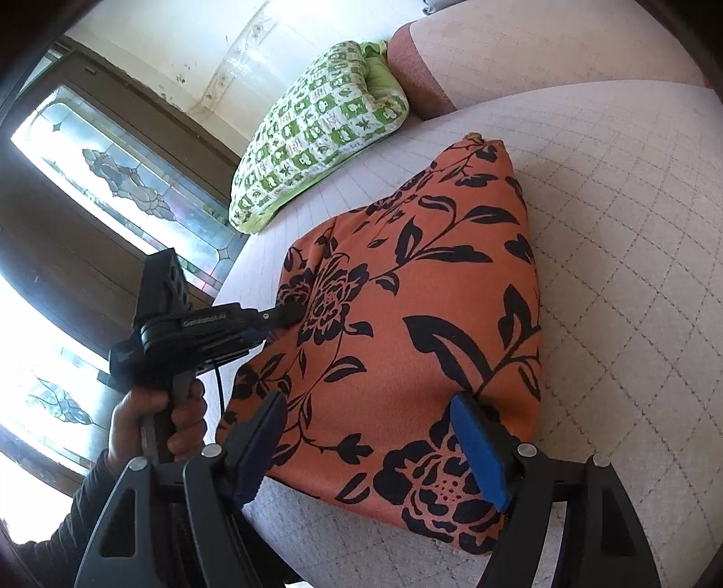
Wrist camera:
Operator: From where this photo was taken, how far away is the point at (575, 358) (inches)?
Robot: I'd estimate 4.9 inches.
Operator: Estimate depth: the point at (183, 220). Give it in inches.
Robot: Somewhere near 34.8 inches.
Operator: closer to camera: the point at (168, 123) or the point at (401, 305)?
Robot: The closer one is the point at (401, 305).
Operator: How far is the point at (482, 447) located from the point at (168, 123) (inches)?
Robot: They're about 55.4 inches apart.
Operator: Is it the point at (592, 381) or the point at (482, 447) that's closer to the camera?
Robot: The point at (482, 447) sits closer.
